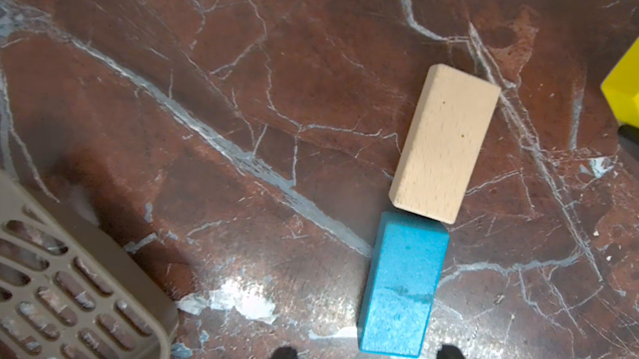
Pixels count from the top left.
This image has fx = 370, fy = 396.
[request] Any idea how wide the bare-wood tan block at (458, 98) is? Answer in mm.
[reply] ~31 mm
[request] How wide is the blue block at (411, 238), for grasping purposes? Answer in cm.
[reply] ~3.1 cm
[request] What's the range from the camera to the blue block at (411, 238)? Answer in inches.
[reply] ~6.3 in
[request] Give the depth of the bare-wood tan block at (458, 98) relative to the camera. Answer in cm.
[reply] ~15.2 cm
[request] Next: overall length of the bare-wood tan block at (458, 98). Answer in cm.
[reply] ~5.9 cm
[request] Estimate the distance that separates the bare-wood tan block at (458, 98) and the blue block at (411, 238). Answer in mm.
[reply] ~59 mm
